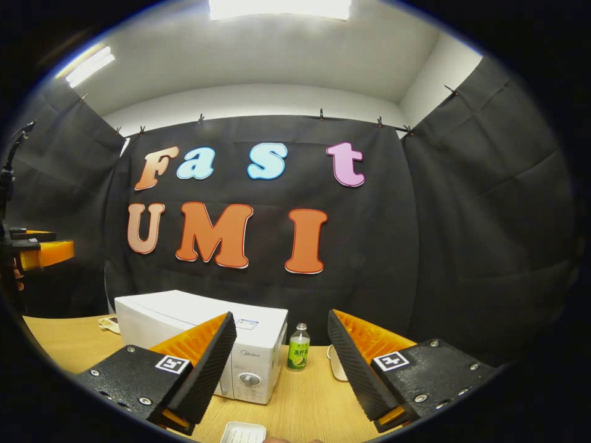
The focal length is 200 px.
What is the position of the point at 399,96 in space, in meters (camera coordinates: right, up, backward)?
(1.135, 1.486, -1.431)

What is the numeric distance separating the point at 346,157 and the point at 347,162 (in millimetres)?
33

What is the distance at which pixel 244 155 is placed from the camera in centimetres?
87.1

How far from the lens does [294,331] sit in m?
0.701

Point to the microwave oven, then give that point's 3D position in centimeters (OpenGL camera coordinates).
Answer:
[179,320], at (-23.9, -23.6, -30.8)

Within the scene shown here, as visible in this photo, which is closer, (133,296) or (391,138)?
(133,296)

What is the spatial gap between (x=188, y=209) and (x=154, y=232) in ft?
0.715

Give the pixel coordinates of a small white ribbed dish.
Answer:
[244, 433]

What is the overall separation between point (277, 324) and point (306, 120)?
106.3cm

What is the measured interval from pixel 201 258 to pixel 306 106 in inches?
62.84

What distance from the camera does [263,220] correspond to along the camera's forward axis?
0.803 meters

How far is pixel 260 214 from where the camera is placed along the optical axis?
809 mm

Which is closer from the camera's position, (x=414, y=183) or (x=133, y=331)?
(x=133, y=331)

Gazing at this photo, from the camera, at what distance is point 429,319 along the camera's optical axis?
60.1cm

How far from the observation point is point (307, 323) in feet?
2.331

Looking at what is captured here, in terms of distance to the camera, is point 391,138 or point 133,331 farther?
point 391,138

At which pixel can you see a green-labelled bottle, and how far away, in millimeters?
[299,347], 471 millimeters

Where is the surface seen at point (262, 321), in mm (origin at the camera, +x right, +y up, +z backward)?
(-73, -267, -403)

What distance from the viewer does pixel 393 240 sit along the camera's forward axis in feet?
2.577

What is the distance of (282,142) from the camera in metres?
0.897
